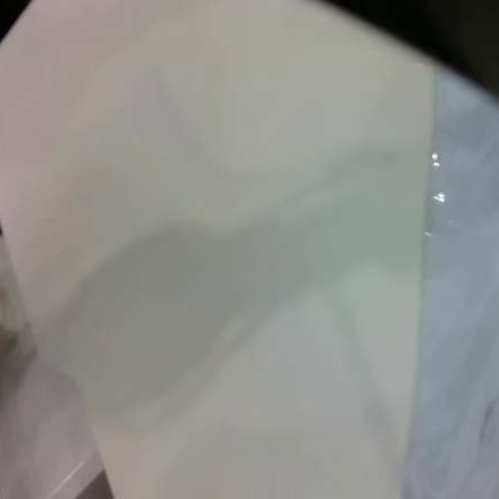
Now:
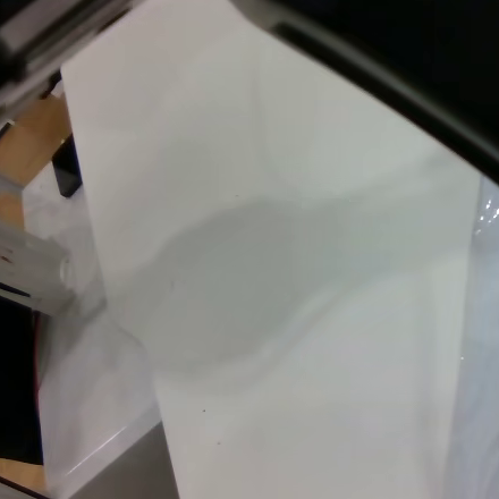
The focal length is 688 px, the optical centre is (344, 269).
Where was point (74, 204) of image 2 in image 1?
[6, 242]
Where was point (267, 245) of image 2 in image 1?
[192, 269]
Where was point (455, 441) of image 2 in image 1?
[392, 448]
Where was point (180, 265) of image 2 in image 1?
[107, 298]
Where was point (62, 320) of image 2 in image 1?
[6, 362]
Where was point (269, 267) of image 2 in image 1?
[196, 291]
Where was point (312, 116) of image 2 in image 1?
[225, 133]
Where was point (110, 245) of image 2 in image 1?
[34, 284]
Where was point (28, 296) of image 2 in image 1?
out of view
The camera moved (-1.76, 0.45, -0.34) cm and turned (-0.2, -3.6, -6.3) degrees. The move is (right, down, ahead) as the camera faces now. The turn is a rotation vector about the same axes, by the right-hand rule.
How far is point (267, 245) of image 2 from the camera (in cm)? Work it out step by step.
In image 1: (192, 269)
Lens distortion: small
With the camera's turn undone = (192, 269) rotated by (0.2, 3.6, 6.3) degrees = (238, 252)
Shift in x = 238 - 267 = -29 px
Pixels from centre = 238 - 344 = -106 px
Depth = (focal length * move right - pixels from centre * move ahead) / shift = (688 * (-1.76) - (-106) * (-0.34)) / (-29) = (-1210.88 - 36.04) / (-29) = -1246.92 / (-29) = 43.0 cm
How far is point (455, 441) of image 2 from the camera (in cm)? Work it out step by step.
In image 1: (392, 448)
Lens distortion: small
With the camera's turn undone = (392, 448) rotated by (0.2, 3.6, 6.3) degrees = (416, 453)
Shift in x = 416 - 455 = -39 px
Pixels from centre = 416 - 344 = 72 px
Depth = (focal length * move right - pixels from centre * move ahead) / shift = (688 * (-1.76) - 72 * (-0.34)) / (-39) = (-1210.88 - (-24.48)) / (-39) = -1186.4 / (-39) = 30.4 cm
